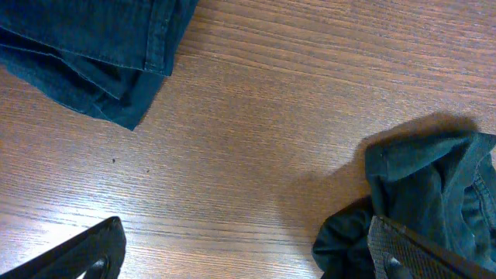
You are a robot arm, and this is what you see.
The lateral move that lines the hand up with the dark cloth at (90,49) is 10.1 centimetres to the left.
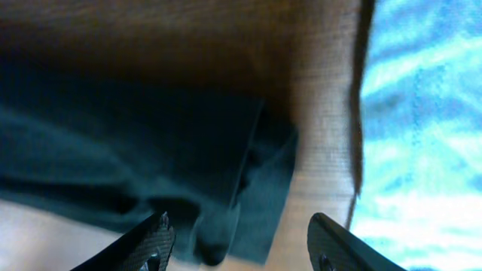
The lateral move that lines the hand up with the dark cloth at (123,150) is 5.0 centimetres to the left.
